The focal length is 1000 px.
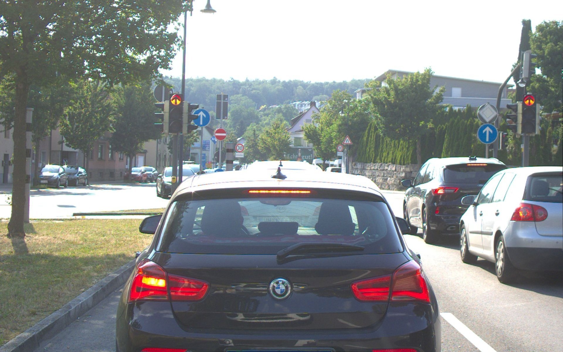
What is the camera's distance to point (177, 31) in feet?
55.9

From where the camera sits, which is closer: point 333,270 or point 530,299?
point 333,270

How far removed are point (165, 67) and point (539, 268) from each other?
7.47 meters

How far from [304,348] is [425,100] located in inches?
2262

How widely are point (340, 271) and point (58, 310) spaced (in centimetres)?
505

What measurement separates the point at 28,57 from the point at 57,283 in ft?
18.4

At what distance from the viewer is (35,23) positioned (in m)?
15.0

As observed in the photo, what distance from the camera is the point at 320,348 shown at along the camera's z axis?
4.64 meters

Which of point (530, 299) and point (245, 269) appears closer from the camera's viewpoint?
point (245, 269)

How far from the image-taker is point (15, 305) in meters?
9.37

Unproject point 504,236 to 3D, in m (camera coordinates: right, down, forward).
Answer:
(2.88, 0.81, 12.86)

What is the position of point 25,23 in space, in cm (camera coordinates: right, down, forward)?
(-433, -253, 1715)

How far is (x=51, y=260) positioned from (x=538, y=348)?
7.70 m

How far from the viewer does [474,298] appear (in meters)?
11.3

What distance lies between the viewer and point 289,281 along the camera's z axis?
190 inches

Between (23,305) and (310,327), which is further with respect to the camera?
(23,305)

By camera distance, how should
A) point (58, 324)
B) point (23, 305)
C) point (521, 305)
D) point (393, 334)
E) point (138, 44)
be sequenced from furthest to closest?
point (138, 44) > point (521, 305) > point (23, 305) > point (58, 324) > point (393, 334)

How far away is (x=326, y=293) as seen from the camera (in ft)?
16.0

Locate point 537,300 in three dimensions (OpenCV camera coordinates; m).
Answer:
(2.88, 1.42, 11.22)

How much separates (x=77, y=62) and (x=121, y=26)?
213cm

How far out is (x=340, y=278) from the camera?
488 centimetres

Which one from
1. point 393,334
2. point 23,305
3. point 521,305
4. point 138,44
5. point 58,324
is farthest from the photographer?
point 138,44

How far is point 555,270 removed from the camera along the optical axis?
39.5 feet
